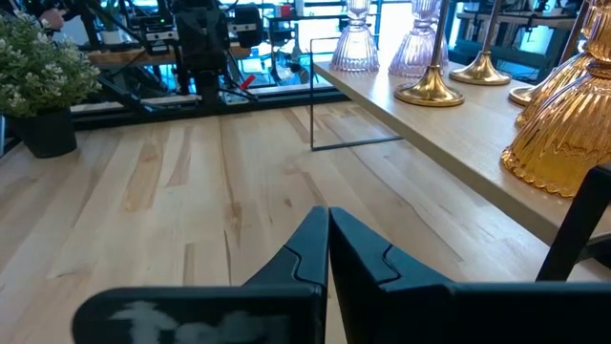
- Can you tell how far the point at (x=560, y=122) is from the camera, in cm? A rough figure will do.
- 16 cm.
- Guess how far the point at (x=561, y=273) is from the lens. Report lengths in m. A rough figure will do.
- 0.14 m.
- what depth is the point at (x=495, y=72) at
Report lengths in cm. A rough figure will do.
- 36 cm.
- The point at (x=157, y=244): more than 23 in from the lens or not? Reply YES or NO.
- NO.
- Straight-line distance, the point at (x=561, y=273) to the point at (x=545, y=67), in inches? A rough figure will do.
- 135 in.
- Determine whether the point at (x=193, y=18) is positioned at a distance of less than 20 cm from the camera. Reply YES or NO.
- NO.
